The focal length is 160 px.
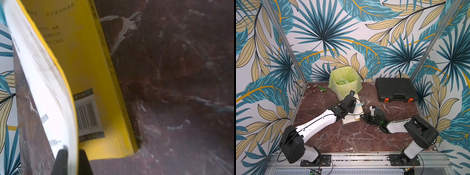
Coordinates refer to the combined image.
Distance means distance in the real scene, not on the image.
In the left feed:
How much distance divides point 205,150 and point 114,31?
98 millimetres

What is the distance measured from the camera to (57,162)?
0.270 feet

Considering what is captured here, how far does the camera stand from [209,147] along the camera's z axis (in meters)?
0.11

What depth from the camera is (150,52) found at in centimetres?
12.4

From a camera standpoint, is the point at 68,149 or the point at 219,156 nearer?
the point at 68,149

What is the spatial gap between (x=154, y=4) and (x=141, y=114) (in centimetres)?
7.5

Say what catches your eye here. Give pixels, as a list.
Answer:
- yellow cover (68, 35)

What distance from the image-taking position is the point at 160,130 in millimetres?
128

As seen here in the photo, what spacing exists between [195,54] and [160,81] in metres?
0.03

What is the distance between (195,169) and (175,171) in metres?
0.01

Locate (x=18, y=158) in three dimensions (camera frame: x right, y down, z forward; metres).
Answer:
(-0.393, 0.269, 0.612)

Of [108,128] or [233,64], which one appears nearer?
[233,64]

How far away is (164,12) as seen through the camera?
0.372ft

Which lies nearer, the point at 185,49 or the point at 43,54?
the point at 43,54

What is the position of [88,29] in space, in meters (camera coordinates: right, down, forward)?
(-0.026, -0.049, 0.140)

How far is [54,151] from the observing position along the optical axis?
0.327ft

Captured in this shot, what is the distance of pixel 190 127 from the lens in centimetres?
11.4

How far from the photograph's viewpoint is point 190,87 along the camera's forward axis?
0.11m
